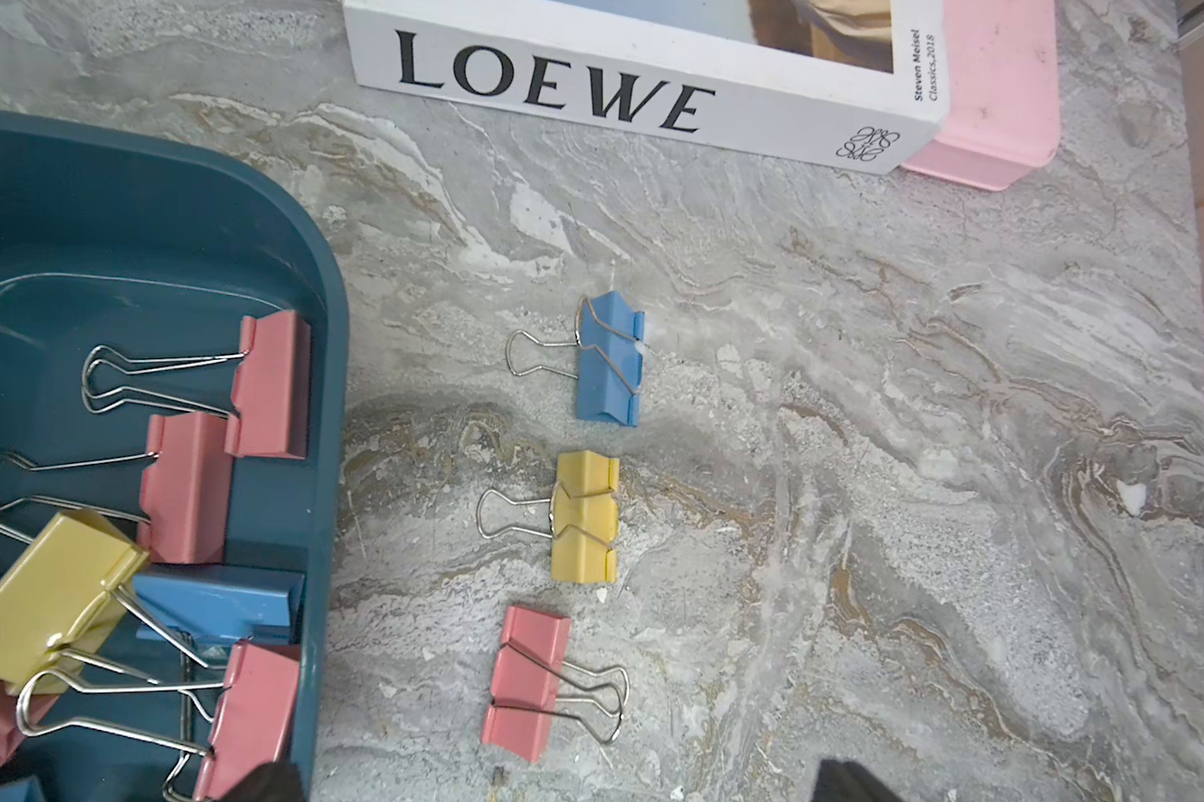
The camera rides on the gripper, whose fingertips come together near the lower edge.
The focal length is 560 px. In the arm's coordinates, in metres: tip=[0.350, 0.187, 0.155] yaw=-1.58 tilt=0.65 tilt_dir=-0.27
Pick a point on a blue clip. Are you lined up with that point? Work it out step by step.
Blue clip: at (228, 605)
Going straight down, the gripper lands at: (500, 661)
Error right in the picture ≈ -0.097 m
Error up in the picture ≈ 0.022 m
Picture right, in the arm's axes = (cos(yaw), sin(yaw)) = (cos(-1.58), sin(-1.58)) = (-0.009, -1.000)
Picture up, in the arm's axes = (-sin(yaw), cos(yaw)) = (1.000, -0.009)
Move = error right × picture right + error up × picture up = -0.097 × (-0.009, -1.000) + 0.022 × (1.000, -0.009) = (0.023, 0.097) m
Target = tip + move = (0.350, 0.187) + (0.023, 0.097) = (0.373, 0.284) m
Length of the move = √(0.023² + 0.097²) = 0.100 m
Lined up (within 0.02 m)? 0.100 ≥ 0.02, so no
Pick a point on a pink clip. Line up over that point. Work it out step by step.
Pink clip: at (273, 370)
Going straight down, the gripper lands at: (500, 661)
Error right in the picture ≈ -0.088 m
Error up in the picture ≈ 0.103 m
Picture right, in the arm's axes = (cos(yaw), sin(yaw)) = (cos(-1.58), sin(-1.58)) = (-0.009, -1.000)
Picture up, in the arm's axes = (-sin(yaw), cos(yaw)) = (1.000, -0.009)
Move = error right × picture right + error up × picture up = -0.088 × (-0.009, -1.000) + 0.103 × (1.000, -0.009) = (0.104, 0.087) m
Target = tip + move = (0.350, 0.187) + (0.104, 0.087) = (0.454, 0.274) m
Length of the move = √(0.104² + 0.087²) = 0.136 m
Lined up before moving (within 0.02 m)? 0.136 ≥ 0.02, so no
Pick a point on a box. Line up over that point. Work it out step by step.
Box: at (799, 66)
Going straight down, the gripper lands at: (500, 661)
Error right in the picture ≈ 0.125 m
Error up in the picture ≈ 0.243 m
Picture right, in the arm's axes = (cos(yaw), sin(yaw)) = (cos(-1.58), sin(-1.58)) = (-0.009, -1.000)
Picture up, in the arm's axes = (-sin(yaw), cos(yaw)) = (1.000, -0.009)
Move = error right × picture right + error up × picture up = 0.125 × (-0.009, -1.000) + 0.243 × (1.000, -0.009) = (0.242, -0.127) m
Target = tip + move = (0.350, 0.187) + (0.242, -0.127) = (0.592, 0.060) m
Length of the move = √(0.242² + (-0.127)²) = 0.273 m
Lined up before moving (within 0.02 m)? 0.273 ≥ 0.02, so no
